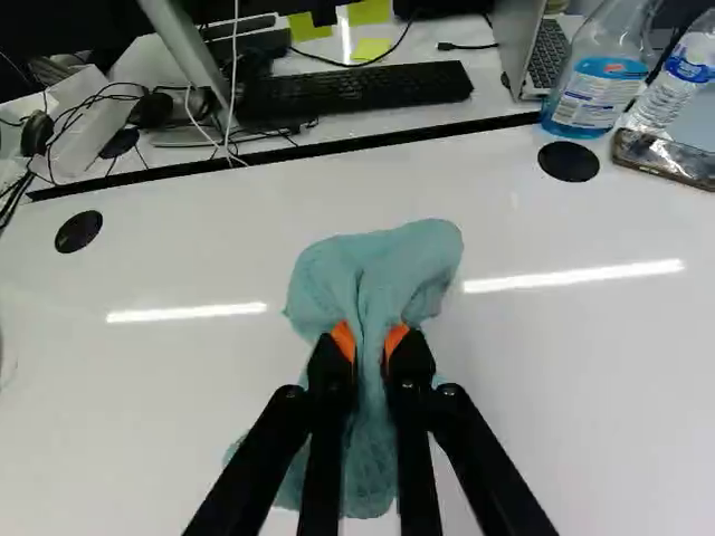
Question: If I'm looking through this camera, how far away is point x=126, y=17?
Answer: 38.9 centimeters, roughly.

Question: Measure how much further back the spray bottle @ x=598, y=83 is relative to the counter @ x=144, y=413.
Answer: Around 5.0 centimeters deeper.

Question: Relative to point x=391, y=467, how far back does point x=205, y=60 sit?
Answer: 29.4 centimeters behind.

